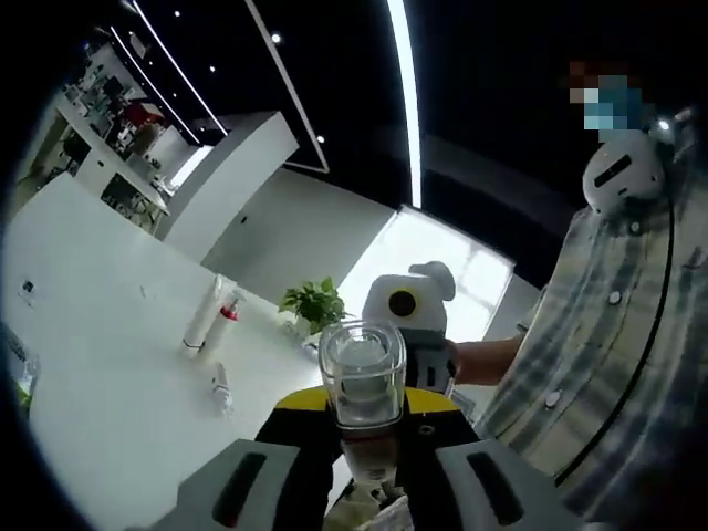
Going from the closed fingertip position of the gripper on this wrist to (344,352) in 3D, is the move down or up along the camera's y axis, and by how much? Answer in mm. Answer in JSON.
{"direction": "up", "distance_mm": 24}

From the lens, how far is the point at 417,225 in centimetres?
297.6

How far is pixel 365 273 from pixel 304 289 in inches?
64.94

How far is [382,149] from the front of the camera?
2568mm

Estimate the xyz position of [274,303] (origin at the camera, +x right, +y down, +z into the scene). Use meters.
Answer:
(-1.125, 0.293, 2.789)

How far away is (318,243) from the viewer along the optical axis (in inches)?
118.18

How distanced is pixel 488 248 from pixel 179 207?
3.822 meters

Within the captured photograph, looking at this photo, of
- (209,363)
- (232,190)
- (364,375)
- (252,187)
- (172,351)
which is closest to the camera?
(364,375)

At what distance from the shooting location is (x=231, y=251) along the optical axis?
3.119 m

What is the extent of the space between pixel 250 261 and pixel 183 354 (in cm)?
300.4

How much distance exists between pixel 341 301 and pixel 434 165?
6.615 feet

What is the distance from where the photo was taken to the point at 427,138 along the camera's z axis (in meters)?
2.070

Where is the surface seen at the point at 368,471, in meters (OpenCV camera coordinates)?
(0.003, 0.104, 0.096)

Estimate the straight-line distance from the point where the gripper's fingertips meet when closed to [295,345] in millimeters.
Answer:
1013

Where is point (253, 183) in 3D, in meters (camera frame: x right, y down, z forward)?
(-1.407, -1.240, 2.560)

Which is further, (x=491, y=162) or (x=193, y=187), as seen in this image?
(x=193, y=187)

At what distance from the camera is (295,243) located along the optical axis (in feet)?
9.956

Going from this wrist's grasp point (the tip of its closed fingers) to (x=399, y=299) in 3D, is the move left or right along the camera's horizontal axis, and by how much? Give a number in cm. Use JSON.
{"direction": "right", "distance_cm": 3.1}

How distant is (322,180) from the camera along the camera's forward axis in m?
3.378

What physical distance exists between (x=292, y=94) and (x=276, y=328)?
257.8 centimetres

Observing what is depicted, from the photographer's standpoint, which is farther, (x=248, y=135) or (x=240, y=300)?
(x=248, y=135)

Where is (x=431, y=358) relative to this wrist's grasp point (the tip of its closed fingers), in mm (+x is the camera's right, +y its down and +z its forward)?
(58, 14, 54)

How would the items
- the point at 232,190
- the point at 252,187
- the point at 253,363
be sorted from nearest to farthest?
the point at 253,363 → the point at 232,190 → the point at 252,187

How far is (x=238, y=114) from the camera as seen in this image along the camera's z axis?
295.8 cm

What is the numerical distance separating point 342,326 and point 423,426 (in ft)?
0.162

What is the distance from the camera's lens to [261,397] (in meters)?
0.421

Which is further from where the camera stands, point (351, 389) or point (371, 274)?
point (371, 274)
